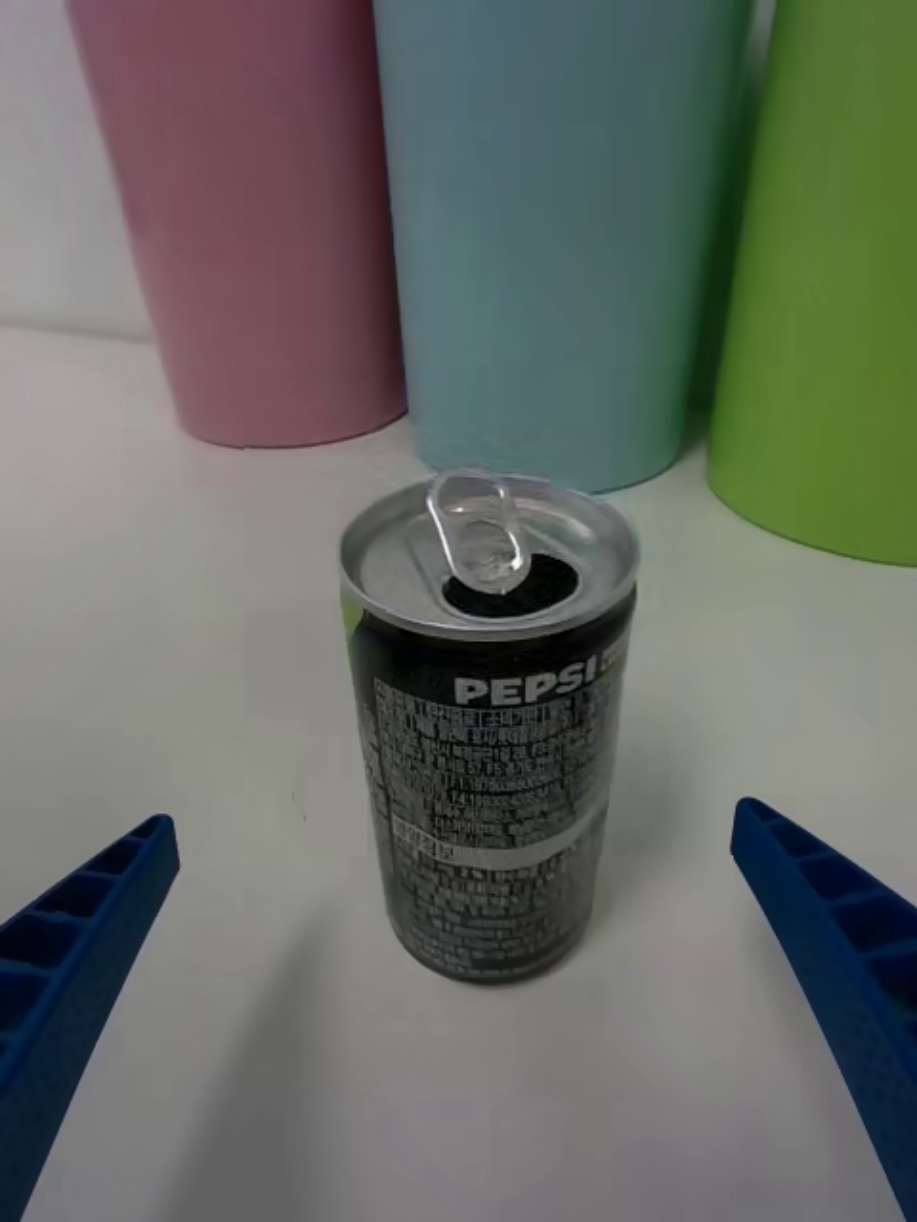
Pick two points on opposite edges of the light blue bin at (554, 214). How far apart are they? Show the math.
Actual size ≈ 13.8 cm
Edge pixels: (396, 245), (709, 245)
Apparent size = 709 − 396 = 313 px
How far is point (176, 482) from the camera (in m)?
0.398
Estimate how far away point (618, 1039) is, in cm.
16.0
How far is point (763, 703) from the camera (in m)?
0.243
